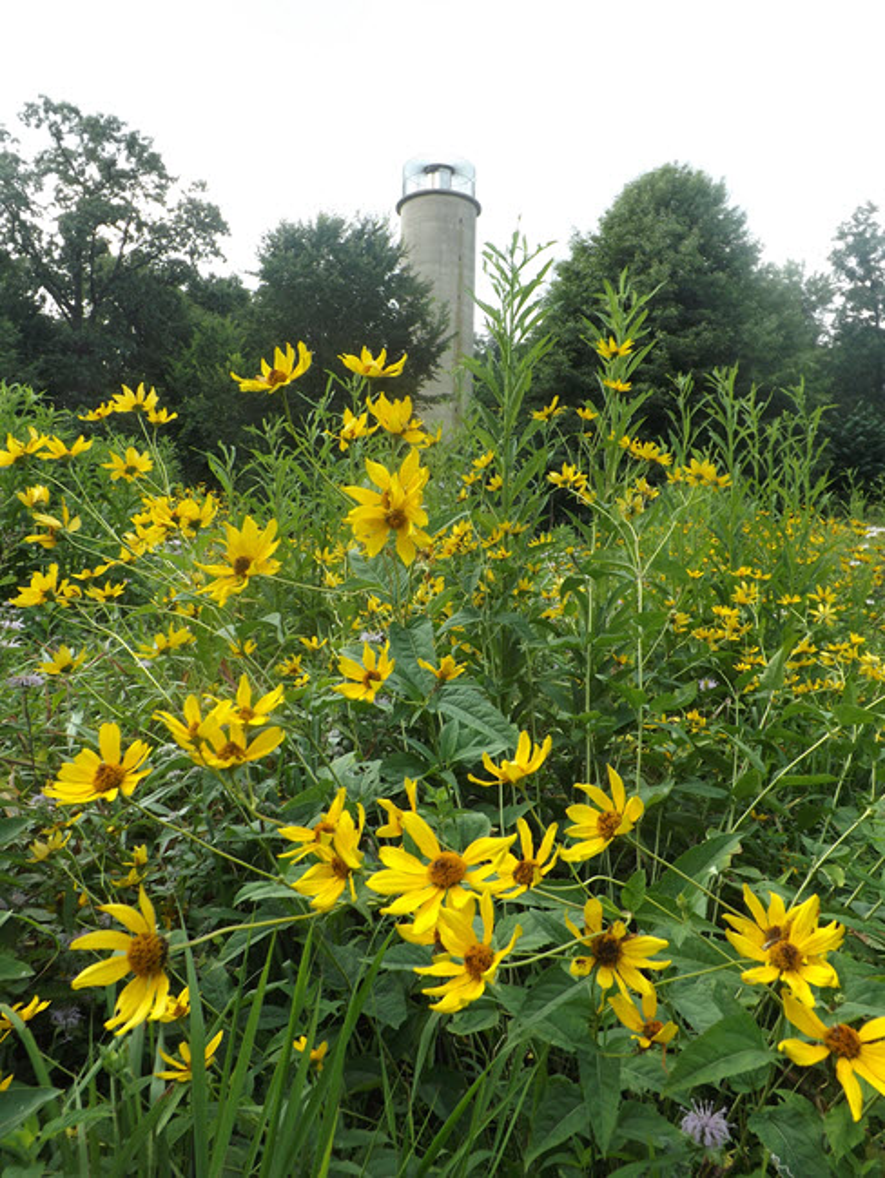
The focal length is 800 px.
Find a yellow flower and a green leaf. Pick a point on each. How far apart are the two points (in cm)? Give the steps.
Yellow flower: at (434, 872), depth ≈ 37.6 cm
Green leaf: at (720, 1053), depth ≈ 36.7 cm
Gap across the image ≈ 15.4 cm
Depth gap = 37.6 - 36.7 = 0.9 cm
Total distance = sqrt(gap across the image^2 + depth gap^2) = sqrt(15.4^2 + 0.9^2) = 15.4 cm
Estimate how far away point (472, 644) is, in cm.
50.6
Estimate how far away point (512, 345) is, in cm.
51.9
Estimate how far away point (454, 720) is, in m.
0.442
